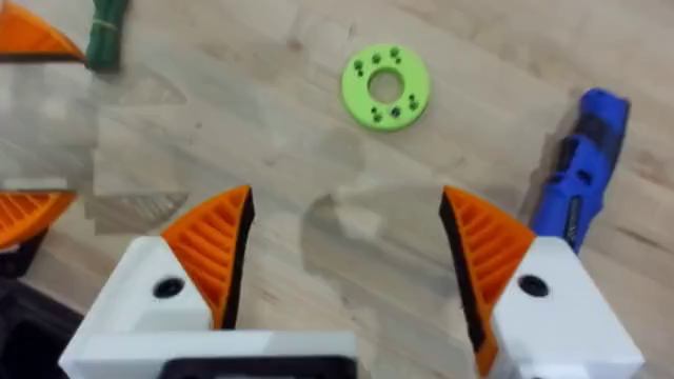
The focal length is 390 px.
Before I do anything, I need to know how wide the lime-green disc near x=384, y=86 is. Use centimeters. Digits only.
8.8

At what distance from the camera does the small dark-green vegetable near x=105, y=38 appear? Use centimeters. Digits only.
39.8

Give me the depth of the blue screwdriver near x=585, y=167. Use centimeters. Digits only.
36.5

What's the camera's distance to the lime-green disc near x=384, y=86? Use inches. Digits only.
15.8

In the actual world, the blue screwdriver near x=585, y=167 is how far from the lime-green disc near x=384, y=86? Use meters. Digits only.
0.208

